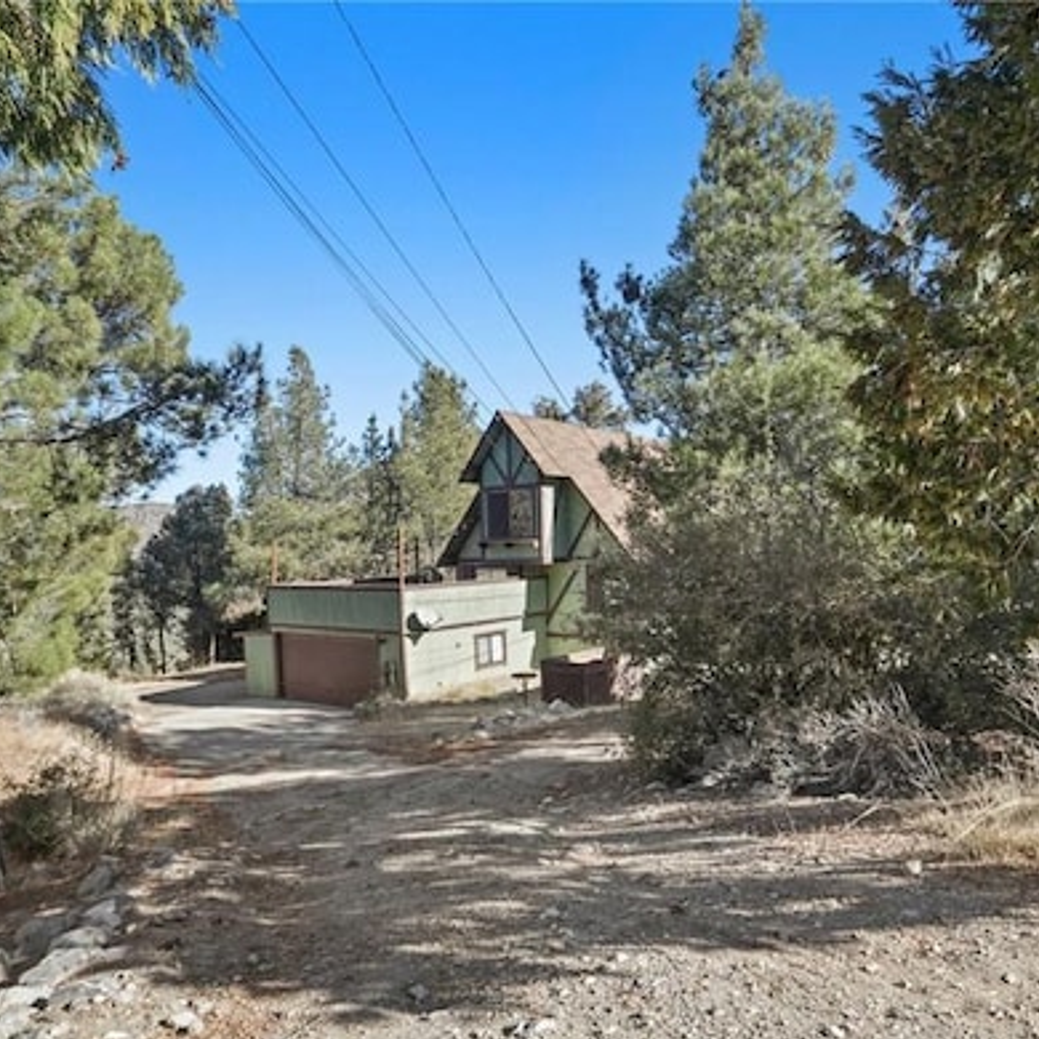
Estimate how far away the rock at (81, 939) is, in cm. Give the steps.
Edges: (50, 944), (108, 937)
Physical span ~ 33.4 cm
Span in pixels = sqrt((108 - 50)**2 + (944 - 937)**2) = 58 px
Focal length ~ 850 px
Distance from the camera = focal length * physical span / span in pixels = 850 * 33.4 / 58 = 489.5 cm
